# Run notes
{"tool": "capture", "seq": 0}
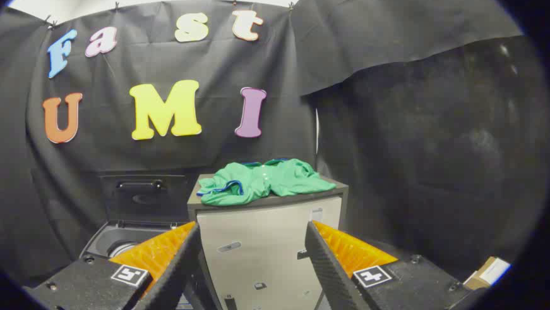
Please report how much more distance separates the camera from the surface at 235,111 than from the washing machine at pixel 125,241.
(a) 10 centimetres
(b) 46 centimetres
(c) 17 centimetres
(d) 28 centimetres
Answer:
b
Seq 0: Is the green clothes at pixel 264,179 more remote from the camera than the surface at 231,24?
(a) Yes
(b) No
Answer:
b
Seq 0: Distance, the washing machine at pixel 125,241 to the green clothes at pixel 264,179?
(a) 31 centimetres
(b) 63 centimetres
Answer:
b
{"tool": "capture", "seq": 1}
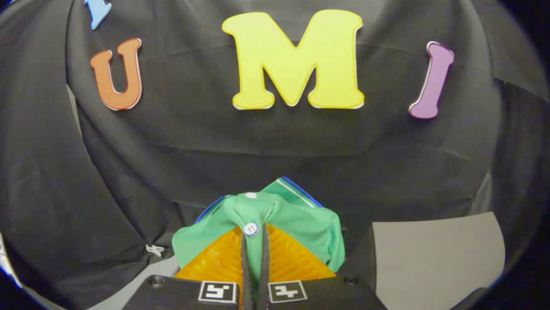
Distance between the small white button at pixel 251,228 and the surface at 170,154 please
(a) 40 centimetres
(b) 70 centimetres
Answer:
b
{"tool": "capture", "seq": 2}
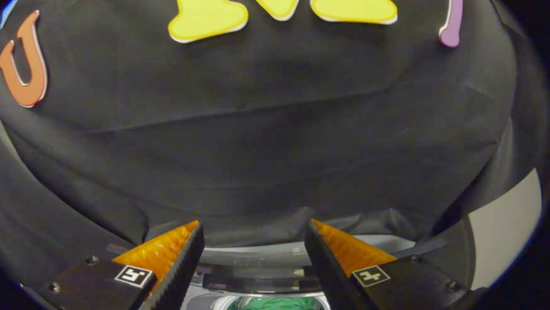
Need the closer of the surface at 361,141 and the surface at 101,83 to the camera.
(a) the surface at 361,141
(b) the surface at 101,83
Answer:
b
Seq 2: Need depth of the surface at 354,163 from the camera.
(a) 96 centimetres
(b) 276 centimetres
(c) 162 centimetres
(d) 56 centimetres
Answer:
d
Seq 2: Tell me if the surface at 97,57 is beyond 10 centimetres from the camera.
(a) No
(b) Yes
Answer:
b
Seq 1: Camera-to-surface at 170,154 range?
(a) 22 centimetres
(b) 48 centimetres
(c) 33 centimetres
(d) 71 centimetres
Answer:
d
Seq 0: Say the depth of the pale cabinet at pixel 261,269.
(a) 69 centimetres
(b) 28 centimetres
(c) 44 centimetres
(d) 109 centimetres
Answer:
c
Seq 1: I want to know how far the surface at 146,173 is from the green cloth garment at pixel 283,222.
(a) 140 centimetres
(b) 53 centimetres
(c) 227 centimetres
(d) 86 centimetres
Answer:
d
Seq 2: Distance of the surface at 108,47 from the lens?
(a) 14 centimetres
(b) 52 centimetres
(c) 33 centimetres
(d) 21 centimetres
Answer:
d
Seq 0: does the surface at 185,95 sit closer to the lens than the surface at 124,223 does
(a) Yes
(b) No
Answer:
b
